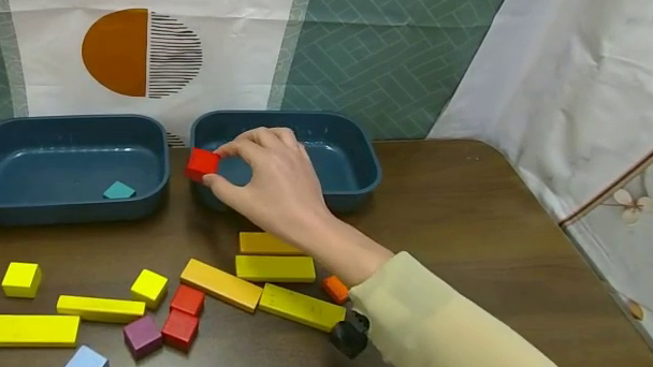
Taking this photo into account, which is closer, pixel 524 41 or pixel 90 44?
pixel 90 44

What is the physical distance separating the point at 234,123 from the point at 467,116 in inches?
13.99

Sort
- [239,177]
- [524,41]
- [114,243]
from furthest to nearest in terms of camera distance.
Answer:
[524,41] > [114,243] > [239,177]

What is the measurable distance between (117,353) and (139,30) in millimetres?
395

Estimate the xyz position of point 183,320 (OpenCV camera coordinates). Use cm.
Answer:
(-14.6, 15.5, 52.8)

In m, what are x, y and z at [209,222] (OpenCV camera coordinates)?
(-0.146, 0.056, 0.644)

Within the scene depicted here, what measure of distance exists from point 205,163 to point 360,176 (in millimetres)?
270

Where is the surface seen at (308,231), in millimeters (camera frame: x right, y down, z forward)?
(-17, 47, 478)

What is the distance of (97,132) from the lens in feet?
2.24

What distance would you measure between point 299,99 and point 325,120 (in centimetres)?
5.4

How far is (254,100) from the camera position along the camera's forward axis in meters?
0.70

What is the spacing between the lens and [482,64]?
2.445 feet

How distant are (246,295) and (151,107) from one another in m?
0.30

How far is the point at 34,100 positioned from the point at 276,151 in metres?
0.35

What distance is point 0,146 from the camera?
0.62 m

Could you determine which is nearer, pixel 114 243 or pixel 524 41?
pixel 114 243

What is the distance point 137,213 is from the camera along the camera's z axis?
0.61m

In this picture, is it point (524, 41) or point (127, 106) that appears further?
point (524, 41)

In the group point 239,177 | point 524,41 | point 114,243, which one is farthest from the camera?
point 524,41

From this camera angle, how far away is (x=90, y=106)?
63.6 cm

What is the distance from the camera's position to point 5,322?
0.48 m

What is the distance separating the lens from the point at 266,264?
609 millimetres

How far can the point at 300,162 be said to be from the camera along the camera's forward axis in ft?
1.71
